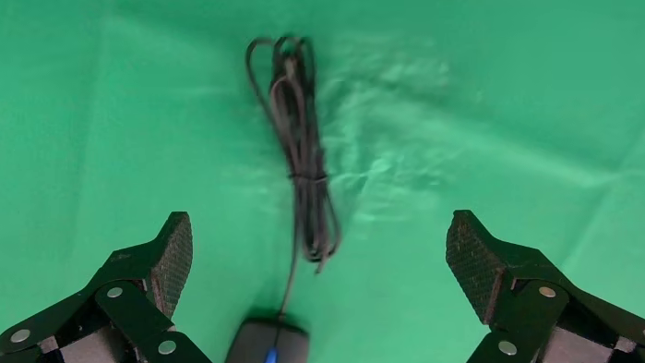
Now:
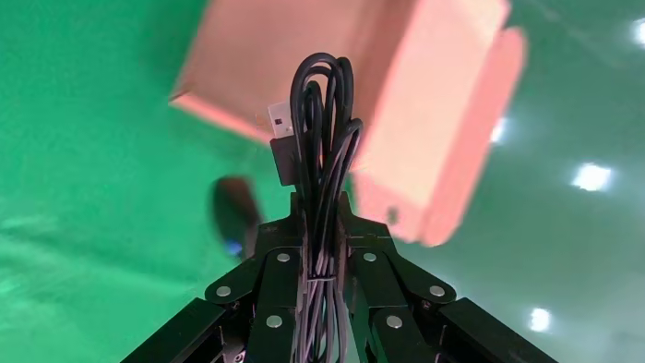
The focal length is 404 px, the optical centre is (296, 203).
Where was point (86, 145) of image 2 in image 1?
out of view
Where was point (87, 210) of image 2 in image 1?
[482, 55]
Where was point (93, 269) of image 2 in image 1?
[478, 149]
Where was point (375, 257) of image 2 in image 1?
on the gripper
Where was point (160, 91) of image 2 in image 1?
out of view
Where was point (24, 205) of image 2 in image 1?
[401, 50]
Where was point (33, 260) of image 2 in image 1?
[405, 135]
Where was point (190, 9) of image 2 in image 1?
out of view
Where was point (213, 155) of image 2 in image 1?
out of view
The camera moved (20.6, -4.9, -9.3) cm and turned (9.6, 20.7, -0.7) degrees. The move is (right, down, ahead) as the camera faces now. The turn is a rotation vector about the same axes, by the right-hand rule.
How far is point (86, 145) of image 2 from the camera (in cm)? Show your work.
In image 1: out of view, so can't triangulate
Depth: about 35.1 cm
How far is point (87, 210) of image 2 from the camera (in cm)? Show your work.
In image 1: (482, 55)
Lens distortion: small
Without the rotation = (482, 55) rotated by (-9.6, -20.7, 0.7) degrees = (321, 139)
Shift in x = 321 - 87 = 234 px
Pixels from centre = 321 - 296 = 25 px
Depth = (focal length * move right - pixels from centre * move ahead) / shift = (404 * 20.6 - 25 * (-9.3)) / 234 = (8322.4 - (-232.5)) / 234 = 8554.9 / 234 = 36.6 cm
